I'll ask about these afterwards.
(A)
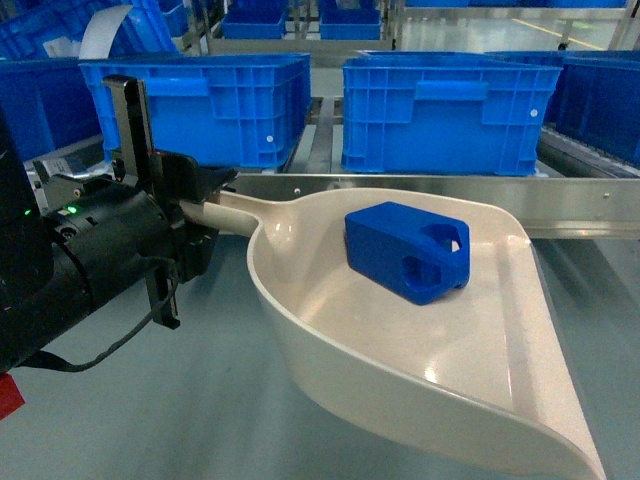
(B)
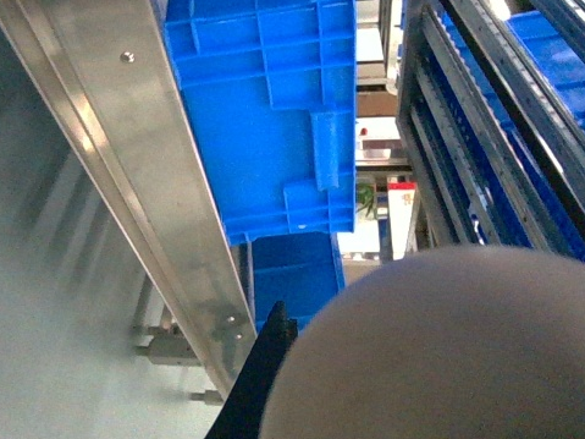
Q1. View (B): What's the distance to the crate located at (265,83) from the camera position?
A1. 17.8 inches

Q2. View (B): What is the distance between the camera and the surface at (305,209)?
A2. 22.7 inches

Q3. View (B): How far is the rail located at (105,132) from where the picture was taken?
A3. 15.4 inches

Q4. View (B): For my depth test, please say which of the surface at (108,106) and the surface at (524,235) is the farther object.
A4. the surface at (524,235)

